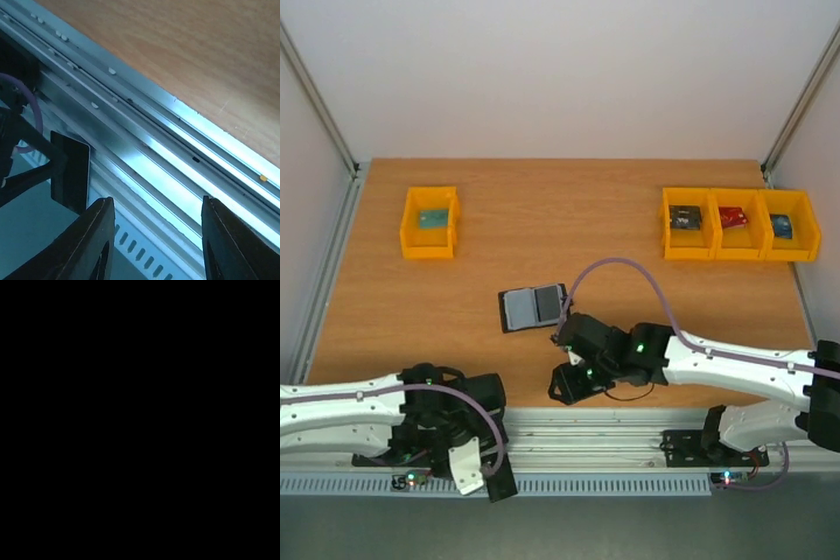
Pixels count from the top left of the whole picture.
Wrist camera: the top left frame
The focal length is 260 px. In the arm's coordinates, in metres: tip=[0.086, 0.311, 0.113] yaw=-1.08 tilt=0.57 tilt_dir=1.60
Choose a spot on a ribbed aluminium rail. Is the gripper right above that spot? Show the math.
Ribbed aluminium rail: at (165, 155)
Where the gripper would land: (232, 140)
Gap right in the picture ≈ -0.054 m
Gap up in the picture ≈ -0.020 m
Picture right, in the arm's axes = (cos(yaw), sin(yaw)) = (cos(-1.08), sin(-1.08)) = (0.471, -0.882)
Picture up, in the arm's axes = (-sin(yaw), cos(yaw)) = (0.882, 0.471)
Move = gap right × picture right + gap up × picture up = -0.054 × (0.471, -0.882) + (-0.020) × (0.882, 0.471) = (-0.043, 0.038) m
Goal = tip + move = (0.086, 0.311) + (-0.043, 0.038) = (0.043, 0.349) m
Distance to move = √((-0.043)² + 0.038²) = 0.057 m
Lined up (within 0.02 m)? 0.057 ≥ 0.02, so no
